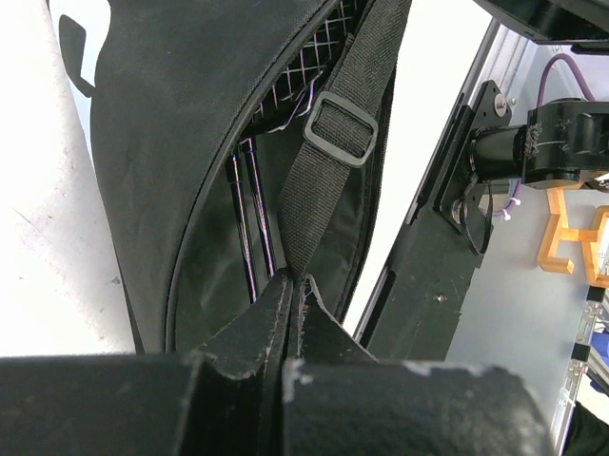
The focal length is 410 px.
Query: Estimate the true distance between point (472,257) and point (481,240).
Result: ~27 mm
Query: If I'm looking through this camera, how far away is point (481,240)?
Result: ~529 mm
Query: need distance point (549,120) to point (417,188)
Result: ~148 mm
Query: Point (417,188) vs point (20,299): how much deeper into the scene is the first?
Result: ~216 mm
Query: Between point (93,195) and point (20,299), what's the distance?
Result: ~75 mm
